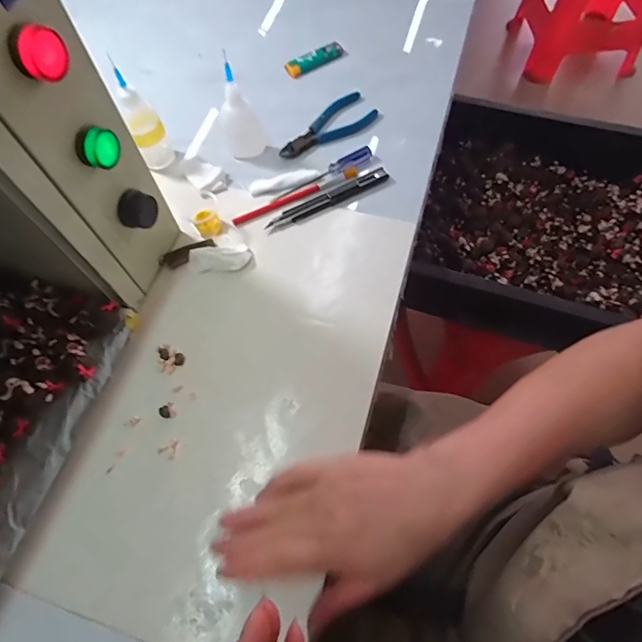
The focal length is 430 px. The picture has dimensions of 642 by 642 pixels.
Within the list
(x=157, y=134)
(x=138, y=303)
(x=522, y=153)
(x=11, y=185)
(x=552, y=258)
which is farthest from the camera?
(x=522, y=153)

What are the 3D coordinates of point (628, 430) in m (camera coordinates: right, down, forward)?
(0.214, 0.076, 0.300)

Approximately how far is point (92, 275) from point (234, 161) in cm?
22.5

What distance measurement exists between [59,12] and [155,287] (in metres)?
0.224

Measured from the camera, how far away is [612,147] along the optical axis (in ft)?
2.471

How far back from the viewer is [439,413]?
0.476 meters

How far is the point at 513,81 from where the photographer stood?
1774 mm

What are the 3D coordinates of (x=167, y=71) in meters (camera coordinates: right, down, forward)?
(-0.215, -0.348, 0.602)

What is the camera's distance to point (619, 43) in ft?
4.979

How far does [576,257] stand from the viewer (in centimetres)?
72.6

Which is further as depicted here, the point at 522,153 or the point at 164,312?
the point at 522,153

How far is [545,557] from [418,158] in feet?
1.302

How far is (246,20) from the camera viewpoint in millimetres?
607

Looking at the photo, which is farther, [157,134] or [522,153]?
[522,153]

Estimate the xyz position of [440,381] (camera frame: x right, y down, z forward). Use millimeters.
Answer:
(249, 126, 902)

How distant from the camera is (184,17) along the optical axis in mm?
622

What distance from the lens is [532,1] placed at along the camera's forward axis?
62.83 inches

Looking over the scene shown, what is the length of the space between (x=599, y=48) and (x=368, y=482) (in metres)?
1.904

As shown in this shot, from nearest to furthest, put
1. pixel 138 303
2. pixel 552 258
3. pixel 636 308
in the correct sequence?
pixel 138 303 < pixel 636 308 < pixel 552 258

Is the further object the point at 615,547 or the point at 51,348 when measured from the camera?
the point at 51,348

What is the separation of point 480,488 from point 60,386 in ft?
1.095

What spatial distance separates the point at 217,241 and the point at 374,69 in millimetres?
310

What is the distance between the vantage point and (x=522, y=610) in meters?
0.244
